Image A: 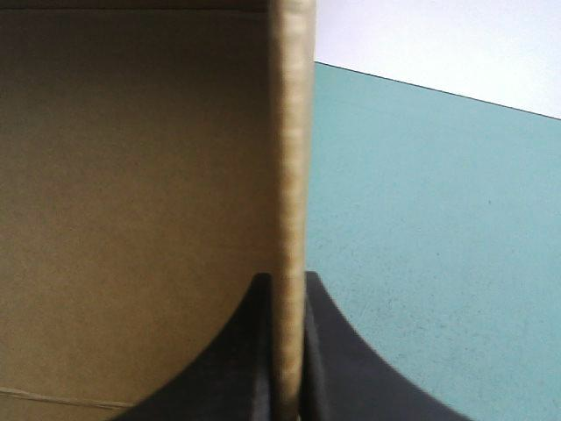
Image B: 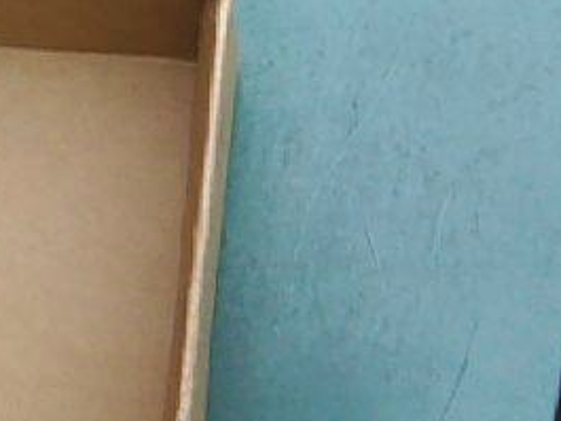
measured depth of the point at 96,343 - 39.1 centimeters
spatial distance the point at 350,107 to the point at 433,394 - 11.1 centimeters
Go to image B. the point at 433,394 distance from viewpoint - 39.2 centimeters
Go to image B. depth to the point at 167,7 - 35.7 centimeters
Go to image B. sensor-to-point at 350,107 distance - 41.2 centimeters
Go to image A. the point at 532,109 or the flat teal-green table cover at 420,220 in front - the flat teal-green table cover at 420,220
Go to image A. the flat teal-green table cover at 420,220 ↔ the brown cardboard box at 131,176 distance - 35.2 centimeters
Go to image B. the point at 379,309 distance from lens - 39.7 centimeters
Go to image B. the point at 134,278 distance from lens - 39.6 centimeters
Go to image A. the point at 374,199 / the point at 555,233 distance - 18.9 centimeters
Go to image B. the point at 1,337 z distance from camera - 39.0 centimeters
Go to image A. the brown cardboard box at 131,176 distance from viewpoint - 17.5 centimeters
